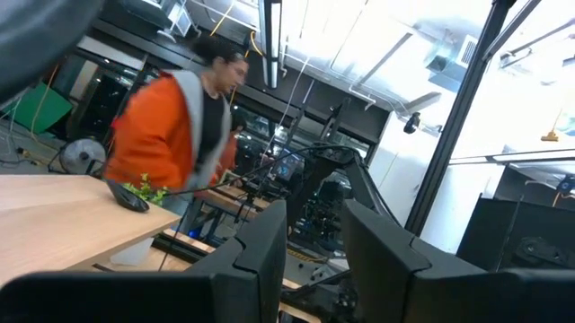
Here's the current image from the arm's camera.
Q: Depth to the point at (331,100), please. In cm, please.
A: About 474.5 cm.
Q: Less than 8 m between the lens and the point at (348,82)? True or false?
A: True.
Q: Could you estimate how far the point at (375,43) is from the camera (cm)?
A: About 346.5 cm.
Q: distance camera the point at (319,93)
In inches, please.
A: About 187.0 in.
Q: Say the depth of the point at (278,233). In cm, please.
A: About 7.8 cm.
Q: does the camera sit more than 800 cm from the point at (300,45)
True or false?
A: False.
